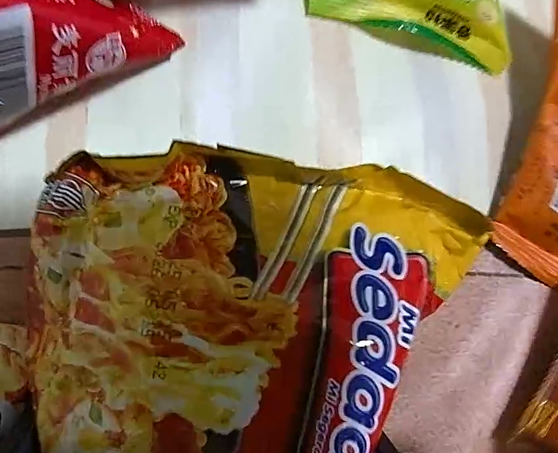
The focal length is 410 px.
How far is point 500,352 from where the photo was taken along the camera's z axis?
0.114 m

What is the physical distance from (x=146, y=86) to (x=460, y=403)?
0.427 ft

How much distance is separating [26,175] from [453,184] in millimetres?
120

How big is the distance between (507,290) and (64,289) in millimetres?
128

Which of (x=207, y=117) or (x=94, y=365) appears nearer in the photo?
(x=94, y=365)

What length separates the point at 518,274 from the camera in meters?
0.119

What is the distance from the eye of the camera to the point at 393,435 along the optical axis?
0.107 m

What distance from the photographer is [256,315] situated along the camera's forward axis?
0.083 meters

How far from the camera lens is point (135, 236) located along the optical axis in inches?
3.28

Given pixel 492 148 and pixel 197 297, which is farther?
pixel 492 148

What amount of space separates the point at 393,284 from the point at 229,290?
3.6 cm

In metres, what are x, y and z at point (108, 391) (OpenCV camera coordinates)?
(-0.036, 0.035, 0.077)

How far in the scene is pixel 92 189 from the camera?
85mm

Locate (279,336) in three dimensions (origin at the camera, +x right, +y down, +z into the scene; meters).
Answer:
(0.000, 0.023, 0.083)

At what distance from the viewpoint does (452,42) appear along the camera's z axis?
0.391 ft

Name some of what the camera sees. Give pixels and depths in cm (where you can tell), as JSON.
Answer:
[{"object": "red packet", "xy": [31, 49]}, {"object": "yellow Sedaap noodle packet", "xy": [189, 352], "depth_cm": 8.0}]

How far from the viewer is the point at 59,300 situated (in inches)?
3.14
